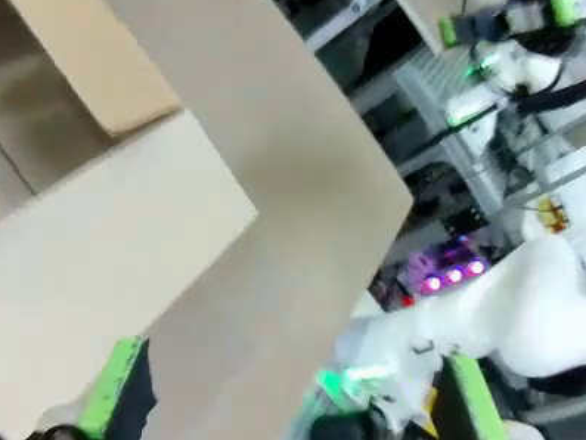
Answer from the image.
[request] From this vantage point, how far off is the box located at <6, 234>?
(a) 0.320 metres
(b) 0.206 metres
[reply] (a) 0.320 metres
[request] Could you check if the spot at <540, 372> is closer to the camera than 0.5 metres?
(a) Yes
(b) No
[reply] (b) No
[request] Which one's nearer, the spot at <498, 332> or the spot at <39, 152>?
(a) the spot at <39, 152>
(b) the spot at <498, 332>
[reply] (a) the spot at <39, 152>
